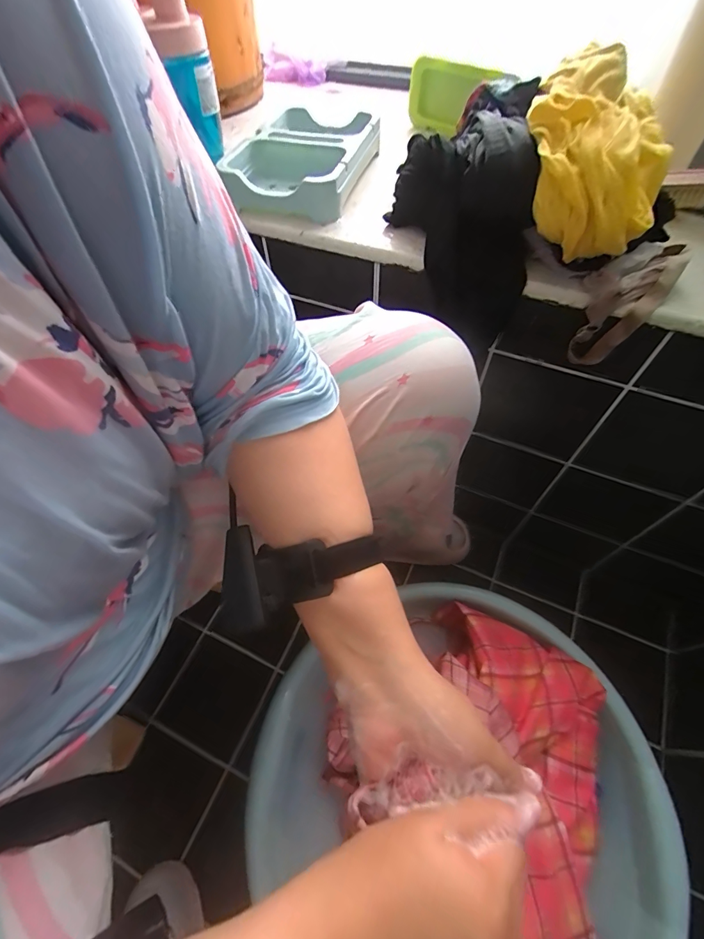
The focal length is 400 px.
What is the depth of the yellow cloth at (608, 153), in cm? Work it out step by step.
Opposite edges: (594, 43), (607, 255)
Actual size: about 18.2 cm
Apparent size = sqrt((607 - 594)^2 + (255 - 43)^2) = 212 px
Distance from the camera = focal length * actual size / apparent size = 400 * 18.2 / 212 = 34.3 cm
